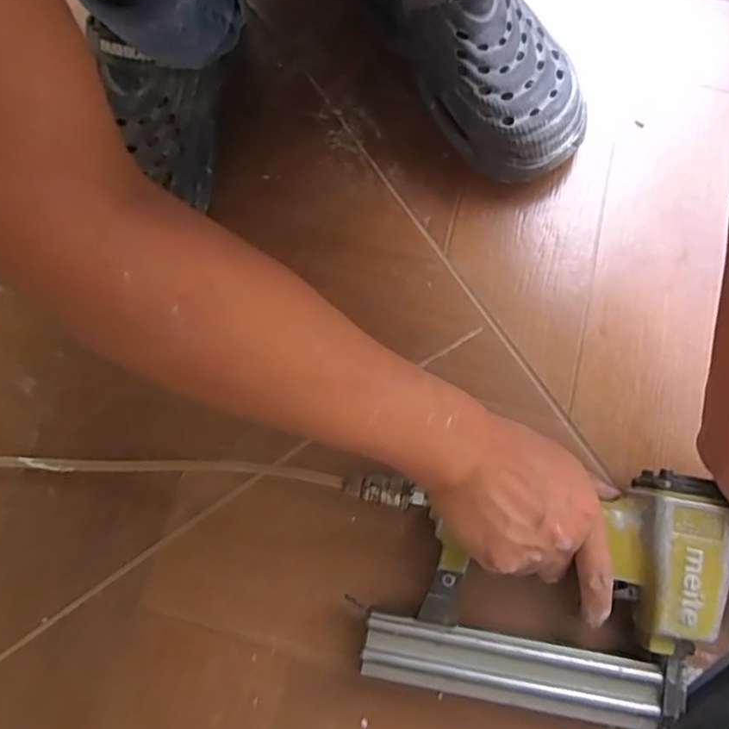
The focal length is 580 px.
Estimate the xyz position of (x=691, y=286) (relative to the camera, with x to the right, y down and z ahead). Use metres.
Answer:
(0.272, -0.065, 0.465)

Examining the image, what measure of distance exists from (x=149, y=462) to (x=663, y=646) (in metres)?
0.390

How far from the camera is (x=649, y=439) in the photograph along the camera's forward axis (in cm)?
44.1

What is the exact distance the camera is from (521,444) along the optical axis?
0.367 metres

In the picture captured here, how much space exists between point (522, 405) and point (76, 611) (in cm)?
37.2

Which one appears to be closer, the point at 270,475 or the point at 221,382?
the point at 221,382

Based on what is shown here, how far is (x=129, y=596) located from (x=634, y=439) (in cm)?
40.3

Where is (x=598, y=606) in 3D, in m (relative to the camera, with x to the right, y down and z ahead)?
(0.152, 0.157, 0.369)

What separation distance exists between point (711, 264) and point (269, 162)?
0.396 m

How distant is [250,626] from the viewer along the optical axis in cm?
43.1

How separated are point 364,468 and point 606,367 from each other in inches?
8.37

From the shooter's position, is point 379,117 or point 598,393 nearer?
point 598,393

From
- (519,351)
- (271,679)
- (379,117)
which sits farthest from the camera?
(379,117)

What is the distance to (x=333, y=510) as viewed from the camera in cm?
45.4

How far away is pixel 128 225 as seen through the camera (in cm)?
23.2

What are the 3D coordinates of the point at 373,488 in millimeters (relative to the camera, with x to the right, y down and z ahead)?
(7, 87, 413)

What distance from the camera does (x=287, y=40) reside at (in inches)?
22.64

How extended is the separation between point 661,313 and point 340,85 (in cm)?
35.9

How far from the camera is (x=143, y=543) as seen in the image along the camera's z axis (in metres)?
0.459

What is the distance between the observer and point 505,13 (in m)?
0.474

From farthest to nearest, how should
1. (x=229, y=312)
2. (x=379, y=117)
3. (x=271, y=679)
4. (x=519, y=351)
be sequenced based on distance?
(x=379, y=117) → (x=519, y=351) → (x=271, y=679) → (x=229, y=312)

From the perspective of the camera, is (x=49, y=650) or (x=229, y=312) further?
(x=49, y=650)

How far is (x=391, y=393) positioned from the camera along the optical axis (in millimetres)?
319
